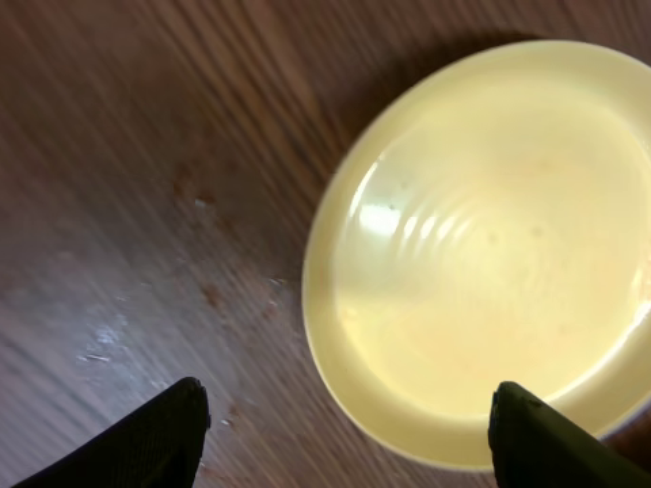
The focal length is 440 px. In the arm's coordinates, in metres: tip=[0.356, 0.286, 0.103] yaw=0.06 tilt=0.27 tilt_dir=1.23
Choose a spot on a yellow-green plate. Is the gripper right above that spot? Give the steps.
Yellow-green plate: pixel (518, 244)
Where the gripper would land: (323, 277)
Error right in the image ≈ 0.089 m
Error up in the image ≈ 0.013 m
Image right, in the arm's axes = (cos(yaw), sin(yaw)) = (cos(0.06), sin(0.06)) = (0.998, 0.060)
Image up, in the arm's axes = (-sin(yaw), cos(yaw)) = (-0.060, 0.998)
Move = error right · image right + error up · image up = 0.089 · (0.998, 0.060) + 0.013 · (-0.060, 0.998) = (0.088, 0.018) m
Goal = tip + move = (0.356, 0.286) + (0.088, 0.018) = (0.444, 0.304) m
Length of the move = √(0.088² + 0.018²) = 0.090 m
Lined up (within 0.02 m)? 0.090 ≥ 0.02, so no
